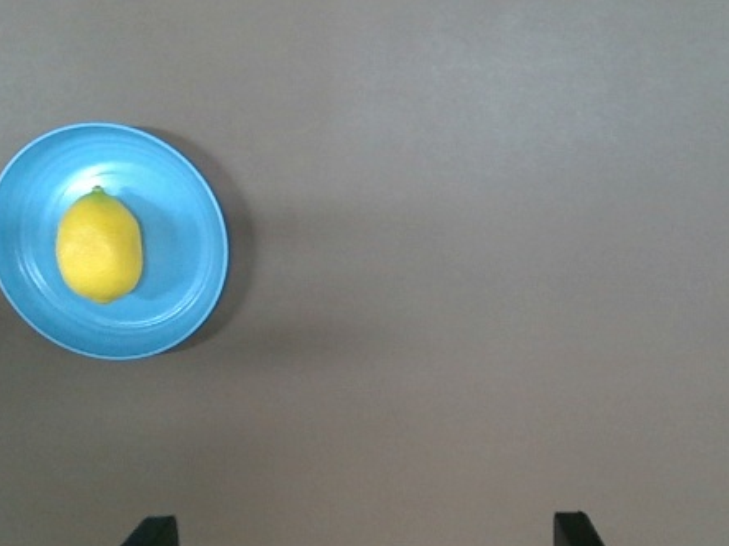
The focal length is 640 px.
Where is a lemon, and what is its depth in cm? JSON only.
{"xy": [101, 247], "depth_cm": 48.8}
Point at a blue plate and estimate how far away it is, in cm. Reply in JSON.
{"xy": [176, 282], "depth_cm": 54.6}
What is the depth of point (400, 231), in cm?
54.9
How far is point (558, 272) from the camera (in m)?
0.558
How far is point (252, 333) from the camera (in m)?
0.568
